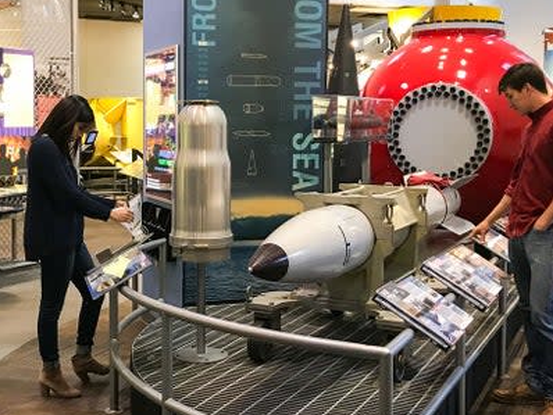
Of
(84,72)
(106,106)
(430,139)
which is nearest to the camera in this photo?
(430,139)

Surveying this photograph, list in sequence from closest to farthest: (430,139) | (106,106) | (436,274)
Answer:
1. (436,274)
2. (430,139)
3. (106,106)

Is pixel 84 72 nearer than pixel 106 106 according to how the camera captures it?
No

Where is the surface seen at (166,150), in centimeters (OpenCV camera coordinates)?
(-73, -38, 544)

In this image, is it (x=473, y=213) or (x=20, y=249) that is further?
(x=20, y=249)

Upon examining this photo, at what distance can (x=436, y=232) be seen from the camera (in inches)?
203

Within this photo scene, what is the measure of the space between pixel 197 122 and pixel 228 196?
1.21ft

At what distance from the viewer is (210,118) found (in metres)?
3.67

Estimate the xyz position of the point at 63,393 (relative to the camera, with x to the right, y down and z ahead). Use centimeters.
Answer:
(-114, 99, 444)

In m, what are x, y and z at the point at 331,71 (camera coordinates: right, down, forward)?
(0.37, -0.93, 5.67)

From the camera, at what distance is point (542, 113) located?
13.6 ft

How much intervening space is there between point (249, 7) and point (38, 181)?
1.99 meters

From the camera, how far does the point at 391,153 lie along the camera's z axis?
200 inches

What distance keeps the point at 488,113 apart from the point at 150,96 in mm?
2300

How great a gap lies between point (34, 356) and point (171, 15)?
94.0 inches

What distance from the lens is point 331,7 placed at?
48.7 feet

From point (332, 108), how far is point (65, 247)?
1.55 meters

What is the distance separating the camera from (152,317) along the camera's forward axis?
18.4 feet

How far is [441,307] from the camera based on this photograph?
10.7 ft

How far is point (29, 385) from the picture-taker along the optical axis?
4.74 meters

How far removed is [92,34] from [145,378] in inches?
588

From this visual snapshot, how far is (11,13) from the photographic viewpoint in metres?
8.46

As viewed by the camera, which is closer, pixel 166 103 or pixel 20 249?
pixel 166 103
